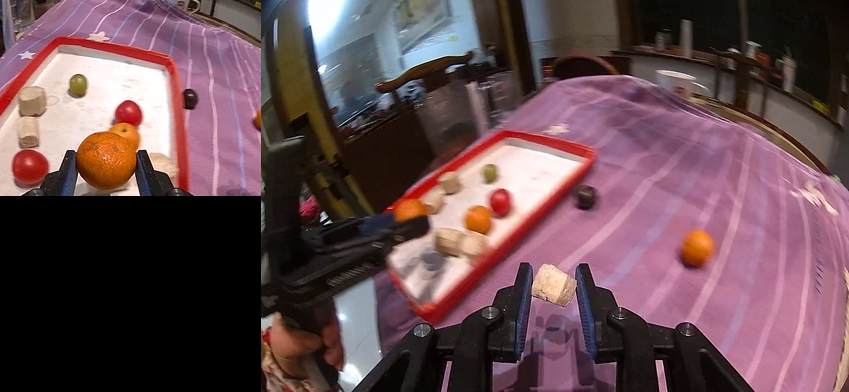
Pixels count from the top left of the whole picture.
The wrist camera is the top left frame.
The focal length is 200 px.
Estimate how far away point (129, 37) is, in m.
0.411
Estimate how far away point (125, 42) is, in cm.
40.1
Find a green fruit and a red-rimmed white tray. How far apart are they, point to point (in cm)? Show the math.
Green fruit: pixel (78, 85), depth ≈ 24.9 cm
Red-rimmed white tray: pixel (178, 106), depth ≈ 22.8 cm
Gap in the image plane ≈ 12.4 cm
Depth gap = 24.9 - 22.8 = 2.1 cm
Straight-line distance = √(gap in the image plane² + depth gap²) = √(12.4² + 2.1²) = 12.6 cm
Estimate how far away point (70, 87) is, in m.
0.252
